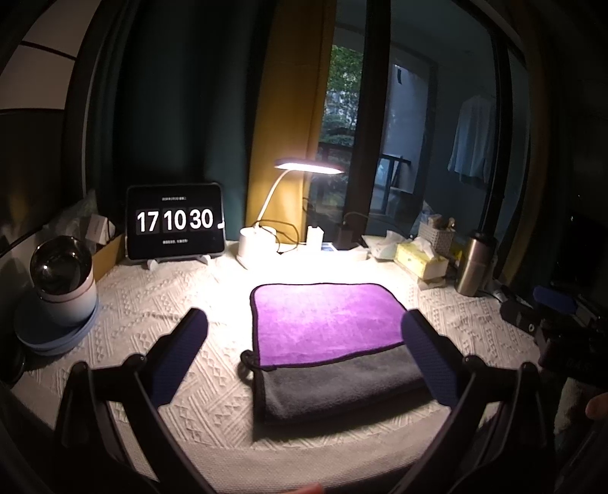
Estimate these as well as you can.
* **measured depth of the tablet clock at [175, 222]:** 50 cm.
* **front-most of the point at [457, 259], the lit desk lamp at [308, 167]:** The lit desk lamp at [308, 167].
* **depth to the folded towel at [327, 323]:** 38 cm.
* **depth of the point at [323, 227]:** 68 cm.
* **the point at [348, 198] camera distance:** 80 cm.
